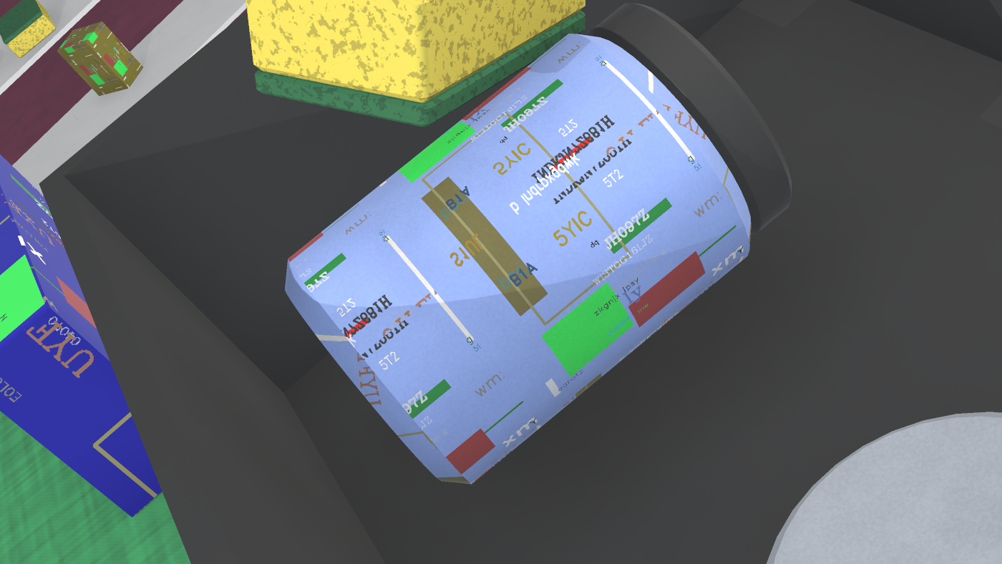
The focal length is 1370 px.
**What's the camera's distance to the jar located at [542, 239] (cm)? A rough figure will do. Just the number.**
35

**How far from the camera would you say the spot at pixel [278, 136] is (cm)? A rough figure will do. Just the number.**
46

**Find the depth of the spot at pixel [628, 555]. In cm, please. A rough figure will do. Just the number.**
37

